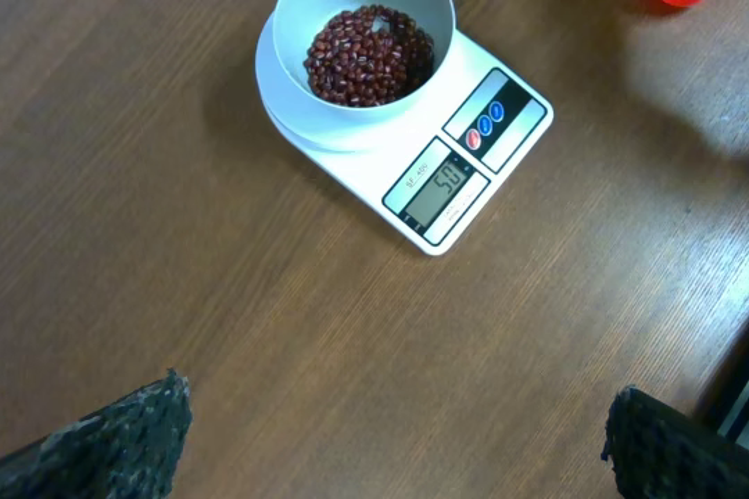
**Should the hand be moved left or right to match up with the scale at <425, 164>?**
Right

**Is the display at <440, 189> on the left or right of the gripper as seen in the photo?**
Right

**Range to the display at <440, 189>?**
34.3 centimetres

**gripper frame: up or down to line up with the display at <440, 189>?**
Down

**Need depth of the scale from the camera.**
34.3 centimetres

